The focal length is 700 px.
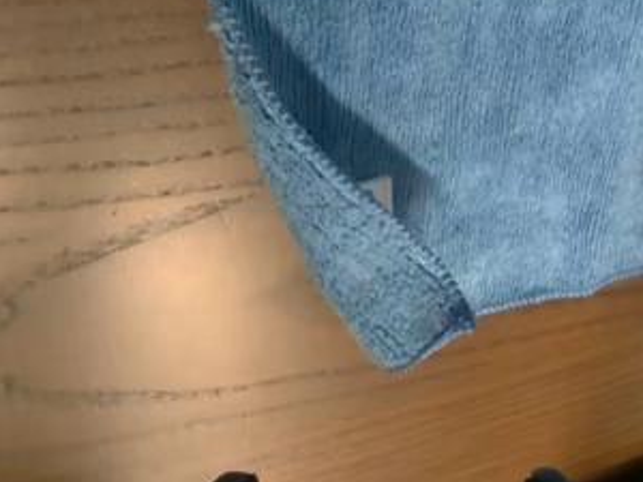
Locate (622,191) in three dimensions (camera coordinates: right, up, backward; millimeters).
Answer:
(104, 17, -233)

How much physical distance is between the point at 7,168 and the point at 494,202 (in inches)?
5.48

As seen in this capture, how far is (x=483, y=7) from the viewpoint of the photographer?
18.6 centimetres

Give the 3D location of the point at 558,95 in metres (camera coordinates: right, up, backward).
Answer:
(0.072, 0.044, -0.207)

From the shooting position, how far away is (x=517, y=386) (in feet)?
0.907

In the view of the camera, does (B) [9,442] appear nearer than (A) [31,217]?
No

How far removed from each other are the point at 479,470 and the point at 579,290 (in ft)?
0.326

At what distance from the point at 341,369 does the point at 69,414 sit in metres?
0.089

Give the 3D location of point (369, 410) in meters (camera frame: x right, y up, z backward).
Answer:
(0.018, -0.063, -0.259)

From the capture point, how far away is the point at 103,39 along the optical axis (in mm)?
167

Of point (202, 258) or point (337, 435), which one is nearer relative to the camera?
point (202, 258)

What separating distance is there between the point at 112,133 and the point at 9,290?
0.175 ft

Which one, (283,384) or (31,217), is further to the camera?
(283,384)

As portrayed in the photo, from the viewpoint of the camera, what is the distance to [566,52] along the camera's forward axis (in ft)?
0.655

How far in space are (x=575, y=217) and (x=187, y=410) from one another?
0.146 meters

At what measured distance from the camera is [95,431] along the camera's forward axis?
22.8cm

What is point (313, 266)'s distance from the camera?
202 mm

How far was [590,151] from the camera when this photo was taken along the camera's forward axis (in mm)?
221

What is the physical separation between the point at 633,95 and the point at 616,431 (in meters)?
0.174

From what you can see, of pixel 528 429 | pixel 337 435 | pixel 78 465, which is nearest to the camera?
pixel 78 465

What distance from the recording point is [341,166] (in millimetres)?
199

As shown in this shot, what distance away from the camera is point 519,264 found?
9.32 inches

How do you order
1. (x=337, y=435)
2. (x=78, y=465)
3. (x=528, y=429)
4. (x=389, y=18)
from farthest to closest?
(x=528, y=429), (x=337, y=435), (x=78, y=465), (x=389, y=18)
